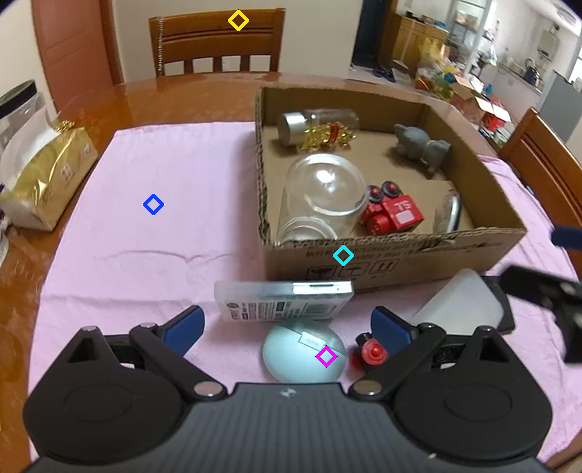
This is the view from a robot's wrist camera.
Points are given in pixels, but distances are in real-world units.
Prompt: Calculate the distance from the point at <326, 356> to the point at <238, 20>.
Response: 32.0 inches

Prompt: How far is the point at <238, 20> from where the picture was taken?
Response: 21.8 inches

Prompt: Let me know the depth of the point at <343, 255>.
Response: 6.6 inches

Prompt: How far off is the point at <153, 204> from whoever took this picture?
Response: 10.1 inches

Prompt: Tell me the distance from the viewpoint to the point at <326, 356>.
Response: 6.7 inches

